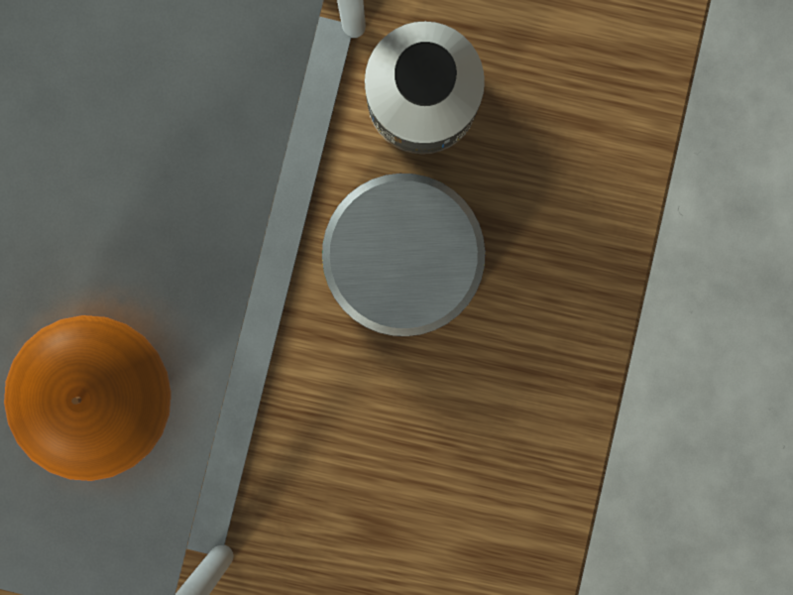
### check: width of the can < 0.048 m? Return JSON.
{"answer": false}

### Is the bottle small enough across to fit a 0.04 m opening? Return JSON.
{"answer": false}

